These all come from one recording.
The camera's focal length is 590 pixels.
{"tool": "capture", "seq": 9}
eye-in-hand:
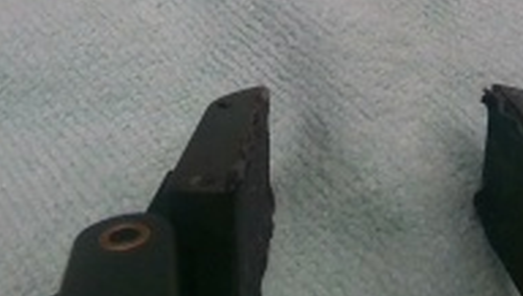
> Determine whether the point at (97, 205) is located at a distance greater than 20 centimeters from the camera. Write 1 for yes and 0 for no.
0
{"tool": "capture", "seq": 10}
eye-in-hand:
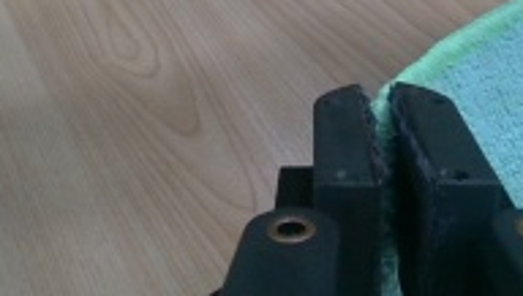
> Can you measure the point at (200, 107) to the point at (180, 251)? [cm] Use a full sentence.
The point at (200, 107) and the point at (180, 251) are 5.9 centimeters apart.
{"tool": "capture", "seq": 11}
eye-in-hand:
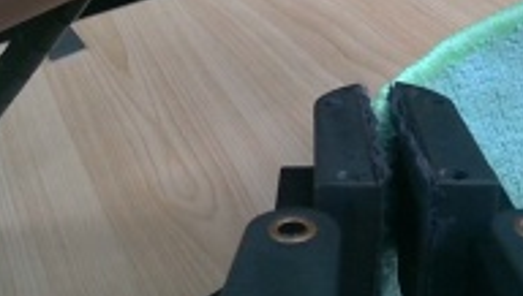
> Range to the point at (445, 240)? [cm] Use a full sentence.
In this image, the depth of the point at (445, 240) is roughly 7.5 centimeters.
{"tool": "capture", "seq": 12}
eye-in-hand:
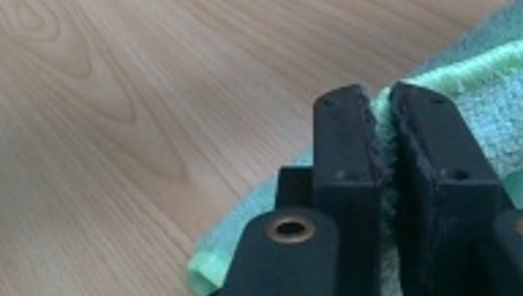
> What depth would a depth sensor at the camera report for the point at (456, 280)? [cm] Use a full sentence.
The point at (456, 280) lies at roughly 7.6 centimeters from the camera.
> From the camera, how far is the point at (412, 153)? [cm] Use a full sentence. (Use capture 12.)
The distance from the camera to the point at (412, 153) is 8.4 centimeters.
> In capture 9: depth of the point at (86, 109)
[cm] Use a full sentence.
The point at (86, 109) appears at a camera distance of 12.9 centimeters.
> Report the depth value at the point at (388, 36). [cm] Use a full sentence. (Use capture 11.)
The distance from the camera to the point at (388, 36) is 33.2 centimeters.
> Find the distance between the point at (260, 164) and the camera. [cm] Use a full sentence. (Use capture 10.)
The scene depth at the point at (260, 164) is 20.3 centimeters.
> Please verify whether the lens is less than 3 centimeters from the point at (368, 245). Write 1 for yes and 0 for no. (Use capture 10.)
0
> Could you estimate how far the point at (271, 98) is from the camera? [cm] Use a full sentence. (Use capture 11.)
Measured from the camera, the point at (271, 98) is 30.2 centimeters away.
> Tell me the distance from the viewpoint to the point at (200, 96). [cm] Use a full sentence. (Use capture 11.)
The point at (200, 96) is at a depth of 30.9 centimeters.
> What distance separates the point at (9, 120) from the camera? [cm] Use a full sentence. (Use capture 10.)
Seen from the camera, the point at (9, 120) lies at a depth of 23.0 centimeters.
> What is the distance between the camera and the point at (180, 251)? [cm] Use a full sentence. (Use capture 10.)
Seen from the camera, the point at (180, 251) lies at a depth of 18.6 centimeters.
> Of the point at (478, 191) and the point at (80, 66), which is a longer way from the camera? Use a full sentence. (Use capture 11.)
Of the pair the point at (478, 191) and the point at (80, 66), the one farther out is the point at (80, 66).
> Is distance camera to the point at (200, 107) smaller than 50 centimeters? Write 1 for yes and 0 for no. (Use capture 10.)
1
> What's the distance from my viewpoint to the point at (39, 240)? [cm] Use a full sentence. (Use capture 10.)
Seen from the camera, the point at (39, 240) lies at a depth of 19.5 centimeters.
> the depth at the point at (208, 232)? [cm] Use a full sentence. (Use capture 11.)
From where the picture was taken, the point at (208, 232) is about 24.6 centimeters away.
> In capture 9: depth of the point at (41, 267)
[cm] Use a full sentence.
Judging by eye, the point at (41, 267) is 11.3 centimeters from the camera.
